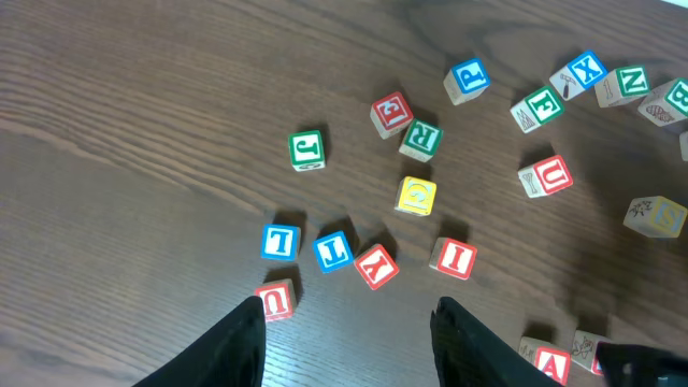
[request] Suppose the frame gets spun around a half turn. Would the yellow block seen at <414, 197> then be to the right or left of the cube seen at <545, 177>?
[reply] right
[request] If the cube seen at <545, 177> started tipping sideways toward the yellow block seen at <414, 197>, which side of the cube seen at <545, 177>, right or left as the camera sees it, would need a brace?
[reply] left
[request] When a scanner sweeps this picture from top to bottom, does it reach the cube seen at <545, 177> earlier than the blue block seen at <330, 246>?
[reply] yes
